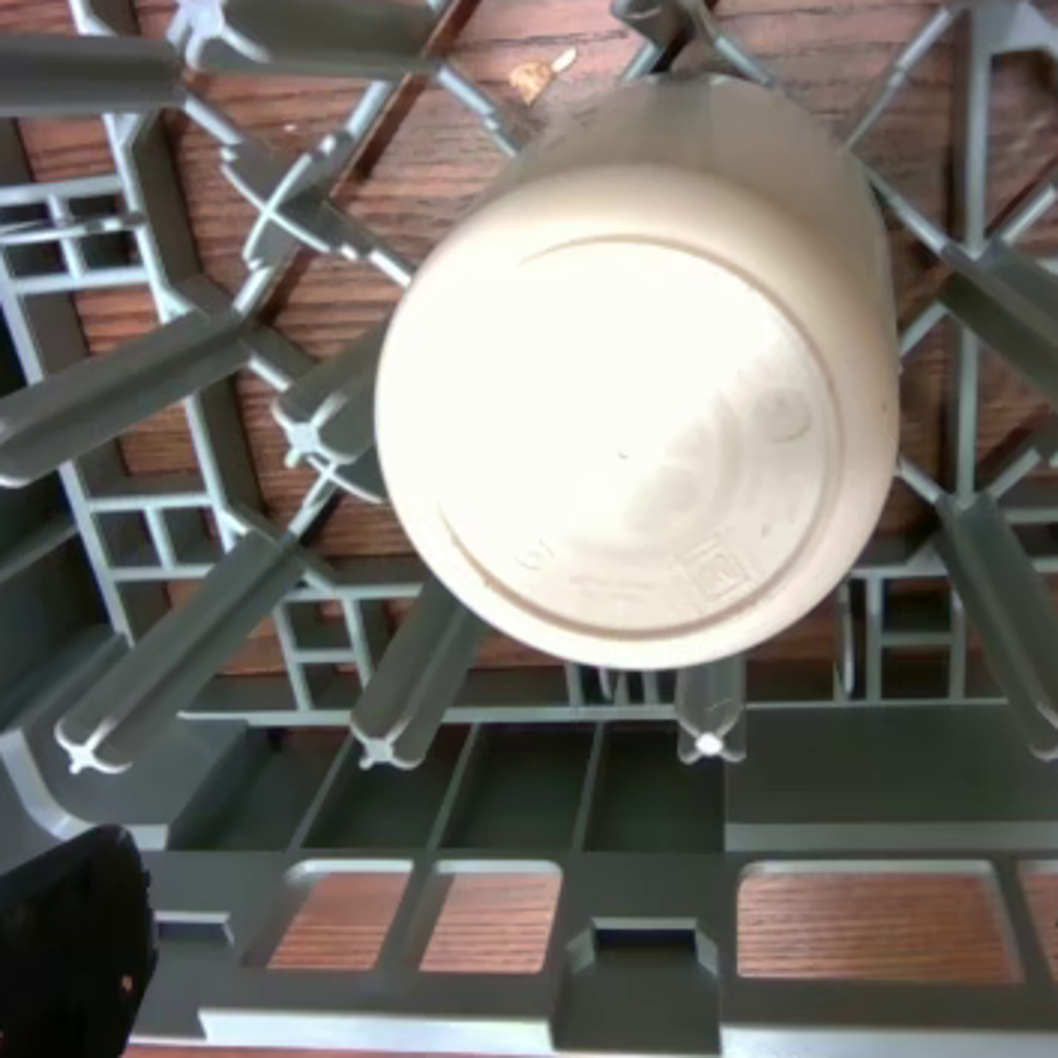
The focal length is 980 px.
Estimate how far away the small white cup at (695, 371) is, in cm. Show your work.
Actual span: about 5.5 cm
Opposite edges: (376, 371), (900, 371)
Apparent span = 900 - 376 = 524 px
Depth = focal length * actual span / apparent span = 980 * 5.5 / 524 = 10.3 cm
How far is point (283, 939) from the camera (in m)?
0.198
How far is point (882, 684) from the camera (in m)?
0.232
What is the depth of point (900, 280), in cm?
19.6
